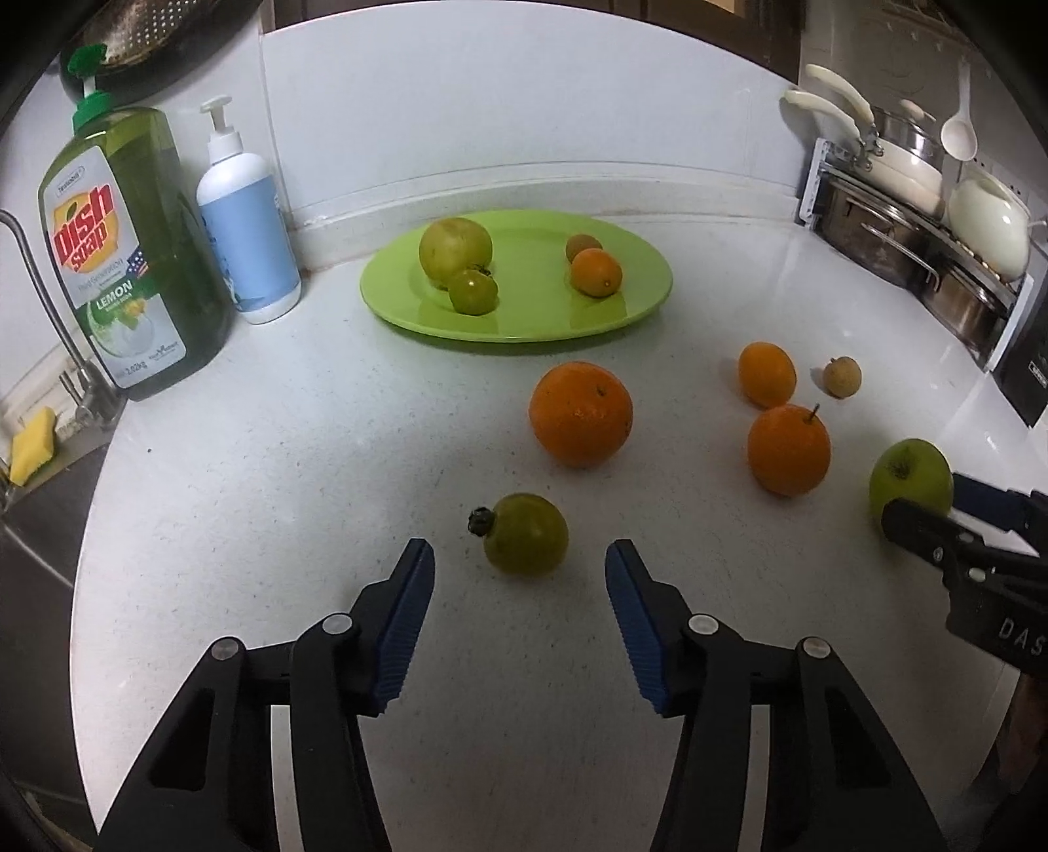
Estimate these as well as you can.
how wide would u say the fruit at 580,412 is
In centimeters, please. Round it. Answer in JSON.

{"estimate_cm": 4}

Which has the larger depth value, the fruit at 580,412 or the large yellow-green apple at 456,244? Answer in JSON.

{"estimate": "large yellow-green apple"}

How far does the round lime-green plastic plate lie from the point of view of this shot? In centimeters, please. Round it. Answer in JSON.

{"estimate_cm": 24}

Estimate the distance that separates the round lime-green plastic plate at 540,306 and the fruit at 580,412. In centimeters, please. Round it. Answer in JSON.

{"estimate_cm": 12}

